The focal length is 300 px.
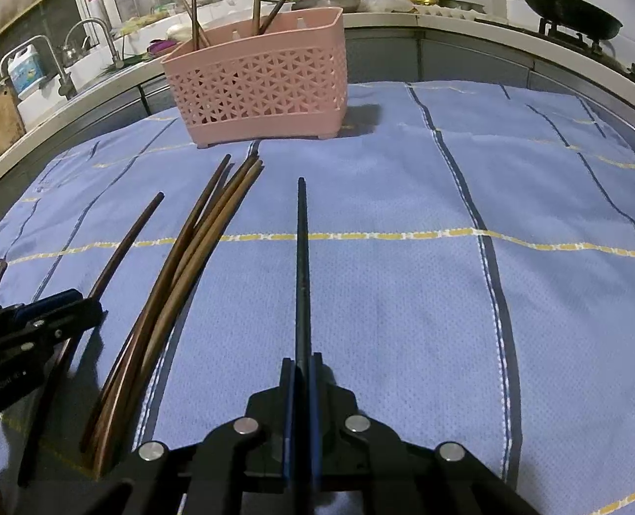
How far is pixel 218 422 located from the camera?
11.1 centimetres

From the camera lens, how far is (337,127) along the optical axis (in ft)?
0.830

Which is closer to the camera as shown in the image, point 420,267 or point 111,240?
point 420,267

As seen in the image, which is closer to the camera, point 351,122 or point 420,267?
point 420,267

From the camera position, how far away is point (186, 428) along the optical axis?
4.30 inches

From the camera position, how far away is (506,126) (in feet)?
0.848

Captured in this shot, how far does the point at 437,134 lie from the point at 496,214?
0.118m

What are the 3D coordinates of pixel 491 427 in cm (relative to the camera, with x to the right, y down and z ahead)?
(7.2, 6.6, 9.3)

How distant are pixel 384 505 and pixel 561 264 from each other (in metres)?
0.167

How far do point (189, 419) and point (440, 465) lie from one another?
0.349 ft

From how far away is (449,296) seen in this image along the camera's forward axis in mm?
136

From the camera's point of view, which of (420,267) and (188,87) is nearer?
(420,267)

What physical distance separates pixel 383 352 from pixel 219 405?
0.076 metres

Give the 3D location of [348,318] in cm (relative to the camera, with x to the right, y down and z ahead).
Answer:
(1.4, 2.8, 13.7)

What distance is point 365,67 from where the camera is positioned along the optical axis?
0.701 m

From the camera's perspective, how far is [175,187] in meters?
0.235

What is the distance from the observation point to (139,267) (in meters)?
0.177

